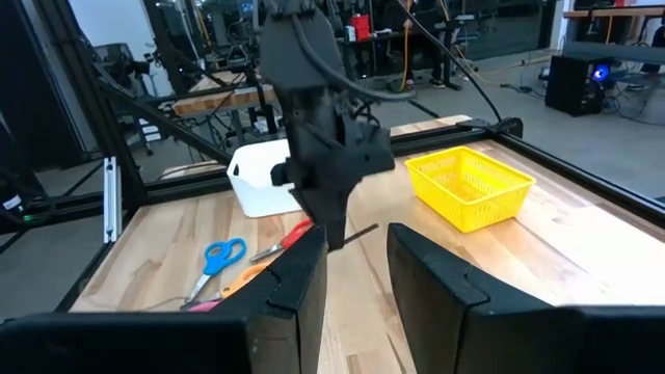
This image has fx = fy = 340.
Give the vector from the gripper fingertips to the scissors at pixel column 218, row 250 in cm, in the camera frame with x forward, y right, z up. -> (37.1, -17.0, -7.6)
